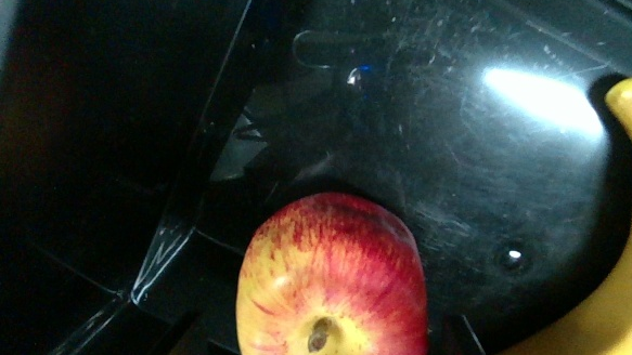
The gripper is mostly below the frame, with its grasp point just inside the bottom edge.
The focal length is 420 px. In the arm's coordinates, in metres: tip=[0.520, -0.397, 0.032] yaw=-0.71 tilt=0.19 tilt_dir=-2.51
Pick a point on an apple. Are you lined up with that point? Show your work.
Apple: pixel (331, 300)
Going straight down, the gripper lands at: (323, 339)
Error right in the image ≈ 0.006 m
Error up in the image ≈ 0.037 m
Image right, in the arm's axes = (cos(yaw), sin(yaw)) = (cos(-0.71), sin(-0.71)) = (0.758, -0.652)
Image up, in the arm's axes = (-sin(yaw), cos(yaw)) = (0.652, 0.758)
Move = error right · image right + error up · image up = 0.006 · (0.758, -0.652) + 0.037 · (0.652, 0.758) = (0.029, 0.024) m
Target = tip + move = (0.520, -0.397) + (0.029, 0.024) = (0.549, -0.373) m
Distance to move = √(0.029² + 0.024²) = 0.038 m
Lined up (within 0.02 m)? 0.038 ≥ 0.02, so no
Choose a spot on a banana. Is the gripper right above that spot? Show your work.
Banana: pixel (624, 341)
Going straight down, the gripper lands at: (323, 339)
Error right in the image ≈ 0.115 m
Error up in the image ≈ 0.001 m
Image right, in the arm's axes = (cos(yaw), sin(yaw)) = (cos(-0.71), sin(-0.71)) = (0.758, -0.652)
Image up, in the arm's axes = (-sin(yaw), cos(yaw)) = (0.652, 0.758)
Move = error right · image right + error up · image up = 0.115 · (0.758, -0.652) + 0.001 · (0.652, 0.758) = (0.088, -0.074) m
Target = tip + move = (0.520, -0.397) + (0.088, -0.074) = (0.608, -0.471) m
Distance to move = √(0.088² + (-0.074)²) = 0.115 m
Lined up (within 0.02 m)? 0.115 ≥ 0.02, so no
